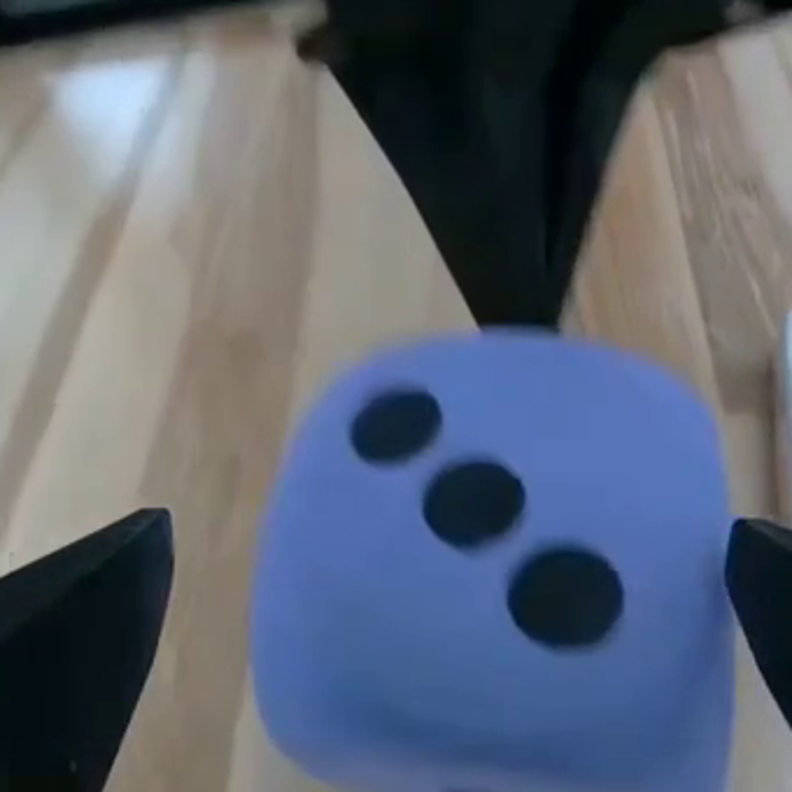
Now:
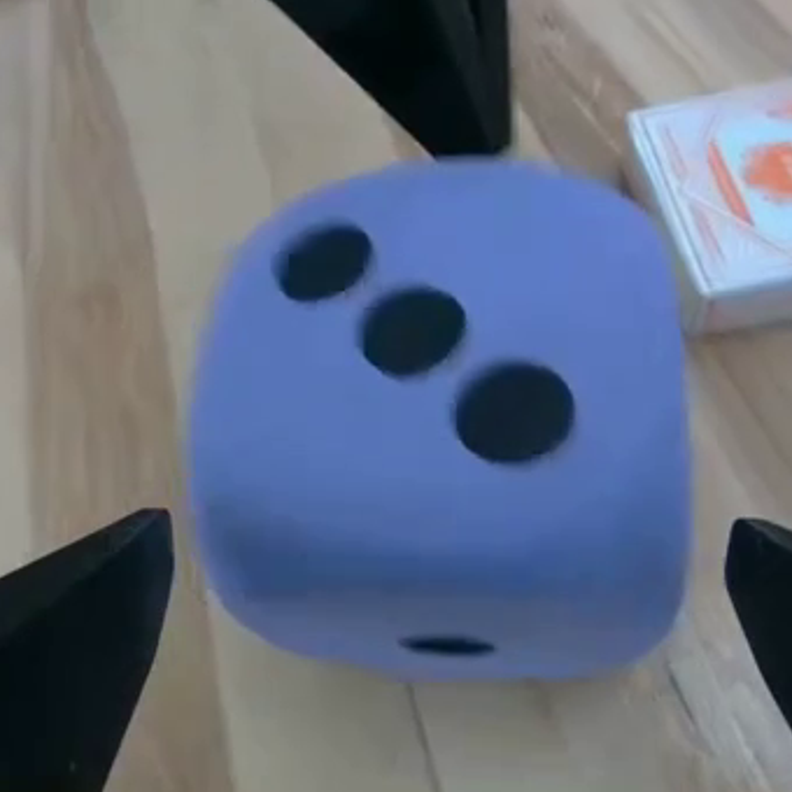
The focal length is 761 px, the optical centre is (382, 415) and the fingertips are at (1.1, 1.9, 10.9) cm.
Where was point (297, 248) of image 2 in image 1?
[370, 404]
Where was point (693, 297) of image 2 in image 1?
out of view
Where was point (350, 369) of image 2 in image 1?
[409, 527]
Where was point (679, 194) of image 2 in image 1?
out of view
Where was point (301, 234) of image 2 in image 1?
[376, 391]
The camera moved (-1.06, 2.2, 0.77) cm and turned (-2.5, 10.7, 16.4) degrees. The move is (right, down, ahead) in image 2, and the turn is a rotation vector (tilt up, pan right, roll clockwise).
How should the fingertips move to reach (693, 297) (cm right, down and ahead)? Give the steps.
In image 1: out of view, so can't triangulate
Estimated depth ≈ 18.7 cm
Right of the camera = (x - centre x) · depth / focal length = (693 - 382) · 18.7 / 761 = 7.6 cm
Down from the camera = (y - centre y) · depth / focal length = (297 - 415) · 18.7 / 761 = -2.9 cm
Offset = (right, down, depth) - fingertips = (7.6, -2.9, 18.7) - (1.1, 1.9, 10.9) = (6.5, -4.8, 7.8) cm
Between the fingers? no
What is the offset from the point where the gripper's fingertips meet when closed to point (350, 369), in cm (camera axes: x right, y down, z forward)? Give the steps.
In image 1: (409, 527)
Lens distortion: small
Without the rotation = (409, 527) rotated by (2.5, -10.7, -16.4) degrees = (294, 502)
Parallax in y = 502 - 369 = 133 px
Pixels from centre = 502 - 415 = 87 px
Depth = (focal length · move down - pixels from centre · move ahead) / parallax = (761 · 2.2 - 87 · 0.77) / 133 = (1674.2 - 66.99) / 133 = 1607.21 / 133 = 12.1 cm
Right of the camera = (x - centre x) · depth / focal length = (350 - 382) · 12.1 / 761 = -0.5 cm
Down from the camera = (y - centre y) · depth / focal length = (369 - 415) · 12.1 / 761 = -0.7 cm
Offset = (right, down, depth) - fingertips = (-0.5, -0.7, 12.1) - (1.1, 1.9, 10.9) = (-1.6, -2.6, 1.2) cm
Between the fingers? no
